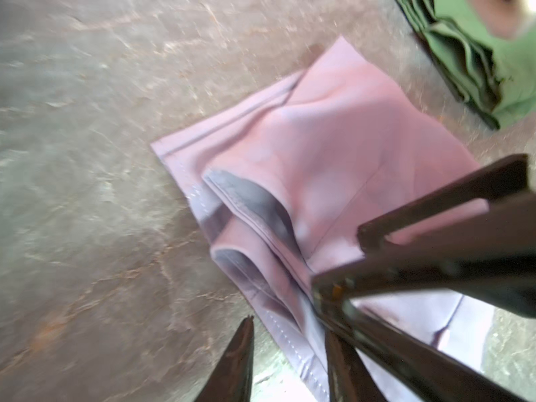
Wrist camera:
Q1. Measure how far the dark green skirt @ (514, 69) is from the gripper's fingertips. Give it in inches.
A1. 14.3

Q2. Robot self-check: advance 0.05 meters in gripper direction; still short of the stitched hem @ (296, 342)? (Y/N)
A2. N.

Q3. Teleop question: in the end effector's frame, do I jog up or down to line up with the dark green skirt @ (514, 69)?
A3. up

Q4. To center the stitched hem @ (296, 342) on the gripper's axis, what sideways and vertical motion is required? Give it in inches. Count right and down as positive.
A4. [0.2, 2.2]

